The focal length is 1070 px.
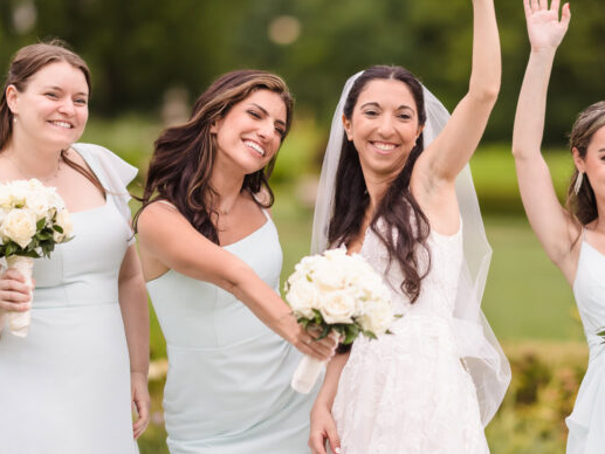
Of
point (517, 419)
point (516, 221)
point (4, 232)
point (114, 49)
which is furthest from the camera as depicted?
point (114, 49)

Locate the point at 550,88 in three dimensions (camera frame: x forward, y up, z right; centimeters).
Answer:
(4477, 592, 1055)

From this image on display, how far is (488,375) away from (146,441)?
12.7 feet

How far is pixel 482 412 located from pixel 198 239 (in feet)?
4.64

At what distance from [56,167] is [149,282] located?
2.01ft

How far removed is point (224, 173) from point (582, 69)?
1630 inches

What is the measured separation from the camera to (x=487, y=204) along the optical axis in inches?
1180

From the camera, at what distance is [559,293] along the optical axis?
18.7 m

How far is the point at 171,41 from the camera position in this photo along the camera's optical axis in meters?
40.0

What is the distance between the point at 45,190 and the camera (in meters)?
3.95

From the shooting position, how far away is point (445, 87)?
149 ft

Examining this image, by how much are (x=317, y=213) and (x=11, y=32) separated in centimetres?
3721

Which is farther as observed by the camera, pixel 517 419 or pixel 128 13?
pixel 128 13

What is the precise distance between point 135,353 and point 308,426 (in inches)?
33.3

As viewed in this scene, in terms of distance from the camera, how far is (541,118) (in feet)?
14.8

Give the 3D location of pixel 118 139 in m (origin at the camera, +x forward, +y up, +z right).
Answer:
(25.74, 2.04, -4.28)

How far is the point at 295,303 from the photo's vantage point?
3.66m

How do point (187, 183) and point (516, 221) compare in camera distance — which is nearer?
point (187, 183)

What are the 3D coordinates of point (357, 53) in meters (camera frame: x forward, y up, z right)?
(47.47, 7.70, 2.45)

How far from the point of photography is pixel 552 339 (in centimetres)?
1374

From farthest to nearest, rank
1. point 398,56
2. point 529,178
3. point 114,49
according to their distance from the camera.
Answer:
point 398,56, point 114,49, point 529,178

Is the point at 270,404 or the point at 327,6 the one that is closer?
the point at 270,404

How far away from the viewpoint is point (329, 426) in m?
4.09
